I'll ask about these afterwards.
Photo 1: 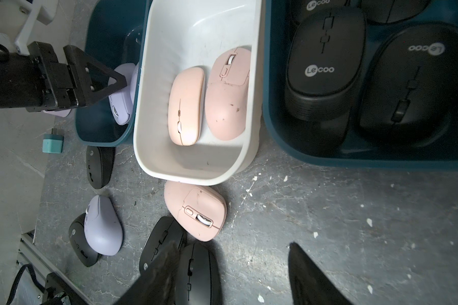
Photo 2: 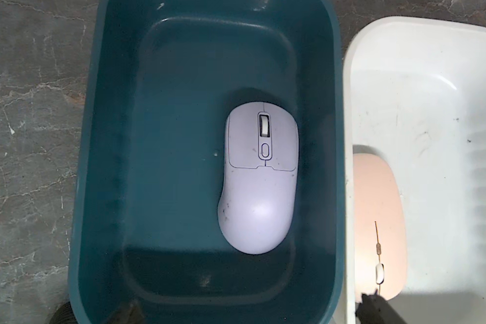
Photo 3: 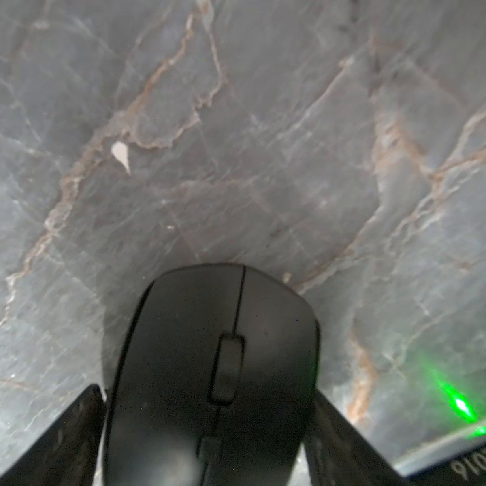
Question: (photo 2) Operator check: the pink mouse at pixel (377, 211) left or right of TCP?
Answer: right

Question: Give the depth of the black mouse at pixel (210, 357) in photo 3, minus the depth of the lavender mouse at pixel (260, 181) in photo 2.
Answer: -6.5 inches

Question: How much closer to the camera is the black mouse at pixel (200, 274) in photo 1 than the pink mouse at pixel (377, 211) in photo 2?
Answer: 1.9 inches

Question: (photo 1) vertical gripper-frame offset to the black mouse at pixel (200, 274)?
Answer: down 5.3 inches

